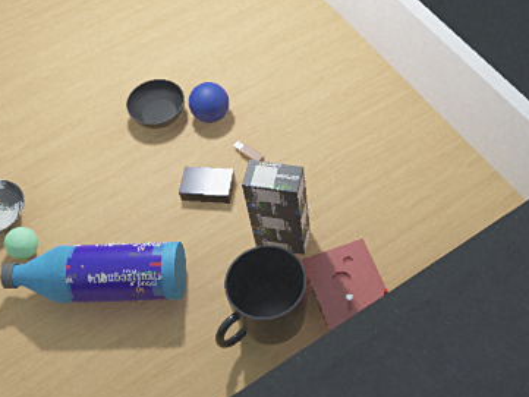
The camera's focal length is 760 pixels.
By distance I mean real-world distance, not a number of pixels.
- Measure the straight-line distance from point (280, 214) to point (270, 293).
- 0.108 metres.
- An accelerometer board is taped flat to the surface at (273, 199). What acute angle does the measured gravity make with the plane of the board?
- 0 degrees.
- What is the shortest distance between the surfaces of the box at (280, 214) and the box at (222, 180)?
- 0.054 metres.
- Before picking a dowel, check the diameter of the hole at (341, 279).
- 0.023 metres.
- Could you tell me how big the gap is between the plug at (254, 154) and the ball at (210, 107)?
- 0.042 metres.
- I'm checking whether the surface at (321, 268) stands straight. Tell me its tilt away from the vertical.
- 90 degrees.
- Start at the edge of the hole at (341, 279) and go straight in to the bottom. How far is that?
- 0.006 metres.
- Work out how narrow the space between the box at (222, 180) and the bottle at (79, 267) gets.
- 0.085 metres.
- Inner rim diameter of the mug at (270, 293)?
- 0.086 metres.
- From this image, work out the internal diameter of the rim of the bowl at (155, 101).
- 0.078 metres.
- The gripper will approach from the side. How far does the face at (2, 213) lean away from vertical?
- 89 degrees.
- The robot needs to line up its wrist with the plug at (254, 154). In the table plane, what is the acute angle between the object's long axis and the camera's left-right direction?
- 40 degrees.
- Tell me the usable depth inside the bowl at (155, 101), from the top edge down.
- 0.026 metres.
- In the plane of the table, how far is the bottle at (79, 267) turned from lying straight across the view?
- 1 degree.
